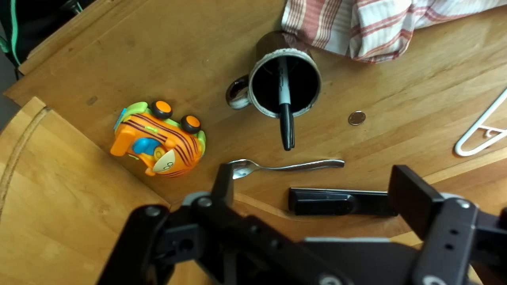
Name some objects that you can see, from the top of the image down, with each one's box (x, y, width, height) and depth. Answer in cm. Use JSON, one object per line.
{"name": "striped cloth", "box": [282, 0, 225, 63], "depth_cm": 29.7}
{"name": "brown ceramic mug", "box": [226, 31, 95, 87], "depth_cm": 31.9}
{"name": "orange toy car", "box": [110, 101, 96, 76], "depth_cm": 37.4}
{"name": "coin", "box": [348, 111, 18, 14], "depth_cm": 42.4}
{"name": "black plastic object", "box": [181, 115, 20, 19], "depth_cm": 39.3}
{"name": "black plastic object", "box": [288, 188, 110, 28], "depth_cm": 49.6}

